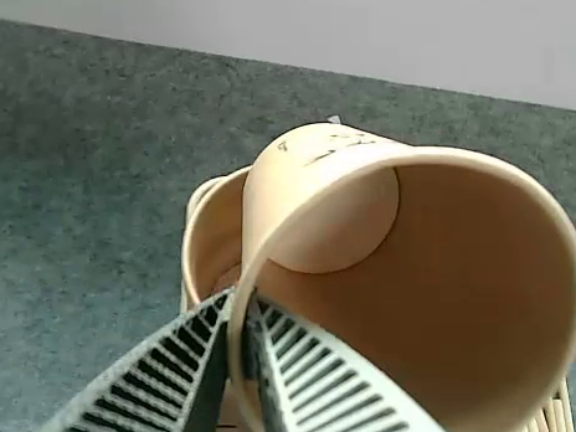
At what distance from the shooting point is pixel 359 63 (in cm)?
46.5

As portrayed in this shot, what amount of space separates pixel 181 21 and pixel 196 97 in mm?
59

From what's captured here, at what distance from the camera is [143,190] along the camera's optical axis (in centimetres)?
39.6

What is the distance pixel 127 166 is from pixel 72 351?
0.445ft

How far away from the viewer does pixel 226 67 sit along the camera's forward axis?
0.46 m

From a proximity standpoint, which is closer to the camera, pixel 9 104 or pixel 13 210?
pixel 13 210

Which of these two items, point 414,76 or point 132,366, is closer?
point 132,366

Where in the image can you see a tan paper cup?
[411, 262]

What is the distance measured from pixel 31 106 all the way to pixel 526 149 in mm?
392

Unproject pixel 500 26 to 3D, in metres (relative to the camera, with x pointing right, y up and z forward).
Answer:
(0.156, 0.139, 0.424)

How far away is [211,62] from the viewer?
18.01 inches

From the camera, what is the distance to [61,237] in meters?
0.37

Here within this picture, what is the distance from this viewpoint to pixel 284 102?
17.83 inches

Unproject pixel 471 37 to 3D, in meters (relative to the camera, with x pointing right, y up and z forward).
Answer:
(0.138, 0.134, 0.434)

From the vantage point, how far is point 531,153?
473 millimetres

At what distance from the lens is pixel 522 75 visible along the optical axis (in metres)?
0.47

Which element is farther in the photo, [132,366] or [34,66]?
[34,66]

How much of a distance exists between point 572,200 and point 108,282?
1.182ft
